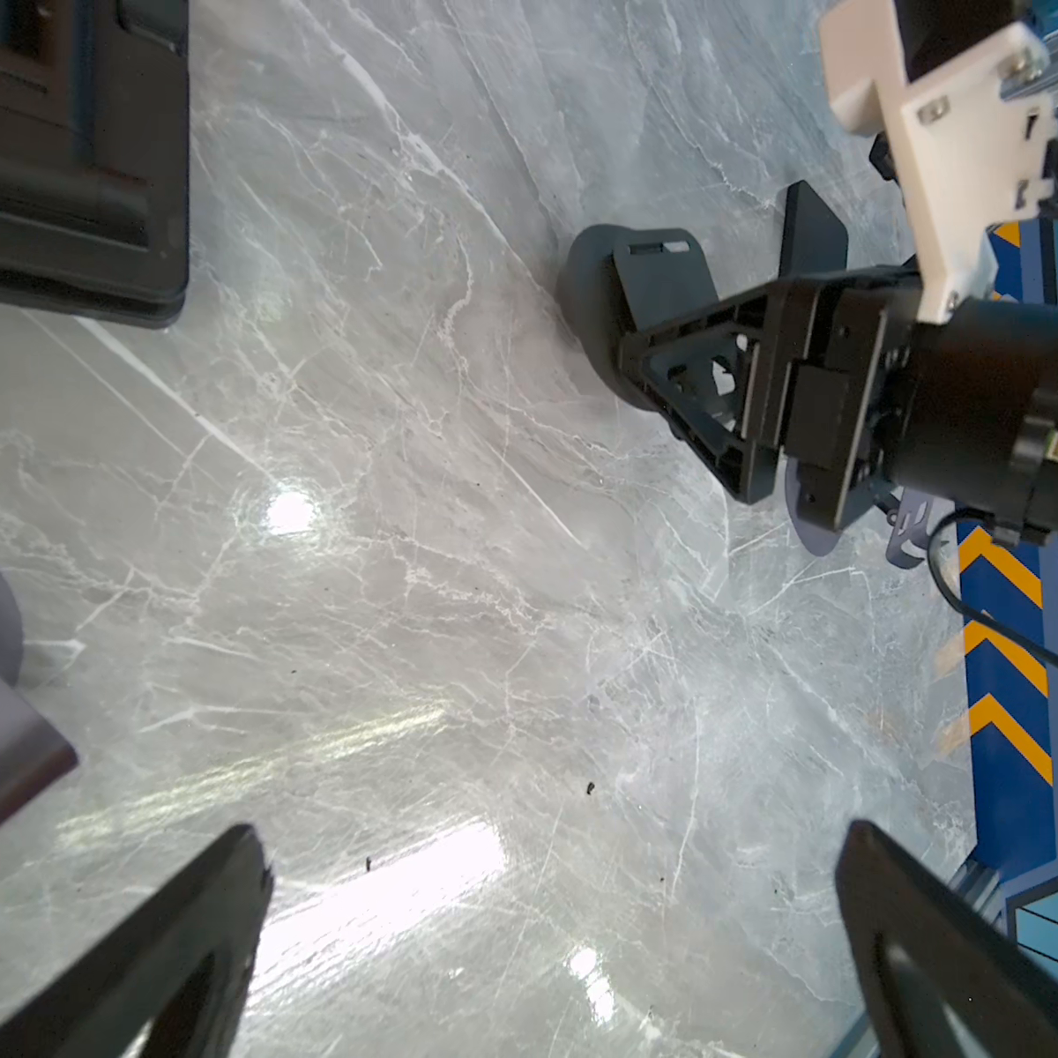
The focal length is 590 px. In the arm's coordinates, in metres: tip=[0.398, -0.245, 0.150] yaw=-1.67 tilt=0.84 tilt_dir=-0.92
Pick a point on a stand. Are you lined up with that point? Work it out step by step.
Stand: pixel (598, 293)
Spot straight below the gripper: (304, 705)
Gap right in the image ≈ 0.100 m
Gap up in the image ≈ 0.146 m
Image right, in the arm's axes = (cos(yaw), sin(yaw)) = (cos(-1.67), sin(-1.67)) = (-0.099, -0.995)
Image up, in the arm's axes = (-sin(yaw), cos(yaw)) = (0.995, -0.099)
Move = gap right × image right + gap up × image up = 0.100 × (-0.099, -0.995) + 0.146 × (0.995, -0.099) = (0.135, -0.114) m
Goal = tip + move = (0.398, -0.245) + (0.135, -0.114) = (0.533, -0.359) m
Length of the move = √(0.135² + (-0.114)²) = 0.177 m
Lined up (within 0.02 m)? 0.177 ≥ 0.02, so no
